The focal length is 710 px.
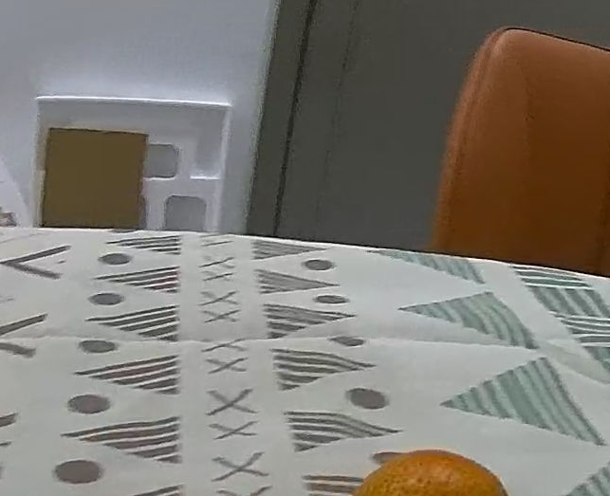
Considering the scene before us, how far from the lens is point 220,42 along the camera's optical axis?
158.8cm

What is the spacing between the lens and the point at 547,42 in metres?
0.729

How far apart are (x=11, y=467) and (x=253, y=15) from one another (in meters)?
1.457

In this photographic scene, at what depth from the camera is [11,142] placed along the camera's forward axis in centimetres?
163.0

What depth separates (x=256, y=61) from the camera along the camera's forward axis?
1.611 m

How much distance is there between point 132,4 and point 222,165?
44.8 centimetres

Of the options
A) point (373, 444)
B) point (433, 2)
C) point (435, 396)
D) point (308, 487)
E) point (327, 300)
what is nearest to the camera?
point (308, 487)

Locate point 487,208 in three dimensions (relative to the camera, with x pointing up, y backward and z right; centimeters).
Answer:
(4.0, -65.7, 17.1)

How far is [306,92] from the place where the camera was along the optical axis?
1639 mm

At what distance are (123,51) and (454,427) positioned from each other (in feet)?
4.831

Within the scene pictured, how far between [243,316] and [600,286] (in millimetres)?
271

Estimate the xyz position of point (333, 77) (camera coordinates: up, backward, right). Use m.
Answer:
(0.401, -1.628, 0.057)

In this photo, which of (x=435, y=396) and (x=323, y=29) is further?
(x=323, y=29)

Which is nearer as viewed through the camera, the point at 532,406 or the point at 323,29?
the point at 532,406

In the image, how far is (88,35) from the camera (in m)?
1.557

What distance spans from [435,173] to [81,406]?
1517mm

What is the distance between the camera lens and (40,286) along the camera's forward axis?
0.388 metres

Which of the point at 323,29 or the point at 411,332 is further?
the point at 323,29

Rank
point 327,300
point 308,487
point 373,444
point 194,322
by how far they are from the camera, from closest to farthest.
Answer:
1. point 308,487
2. point 373,444
3. point 194,322
4. point 327,300

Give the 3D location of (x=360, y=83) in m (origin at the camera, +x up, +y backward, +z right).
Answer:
(0.388, -1.636, 0.119)

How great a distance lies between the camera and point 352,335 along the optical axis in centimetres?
36.9

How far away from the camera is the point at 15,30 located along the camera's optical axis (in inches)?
60.27

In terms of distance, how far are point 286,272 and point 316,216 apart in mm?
1322
